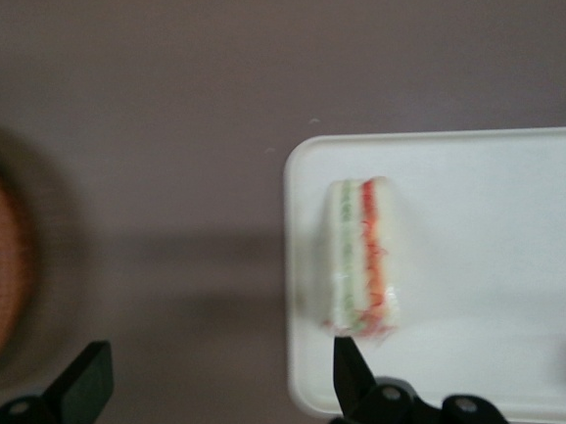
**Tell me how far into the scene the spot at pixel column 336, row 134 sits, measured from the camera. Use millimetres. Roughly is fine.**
361 mm

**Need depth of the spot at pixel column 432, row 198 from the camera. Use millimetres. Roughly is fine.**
353 mm

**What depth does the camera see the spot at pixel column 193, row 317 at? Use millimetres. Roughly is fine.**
383 mm

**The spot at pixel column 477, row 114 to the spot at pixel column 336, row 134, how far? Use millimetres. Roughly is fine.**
129 mm

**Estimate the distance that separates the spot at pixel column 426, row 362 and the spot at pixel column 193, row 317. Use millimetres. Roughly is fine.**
230 mm

